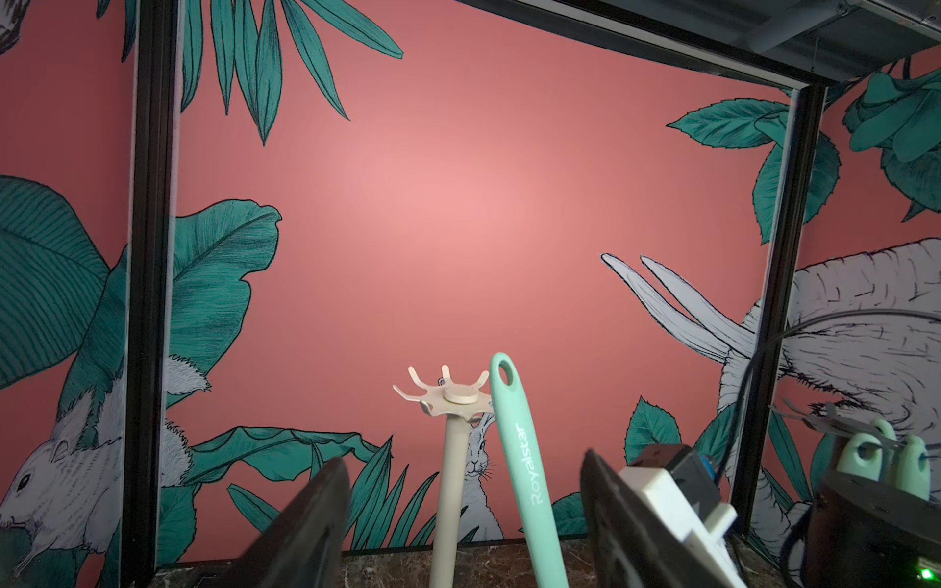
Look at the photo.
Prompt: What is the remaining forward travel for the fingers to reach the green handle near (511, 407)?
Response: about 2.5in

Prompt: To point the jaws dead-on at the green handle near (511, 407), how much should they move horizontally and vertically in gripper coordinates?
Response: right by 1.0in; down by 1.6in

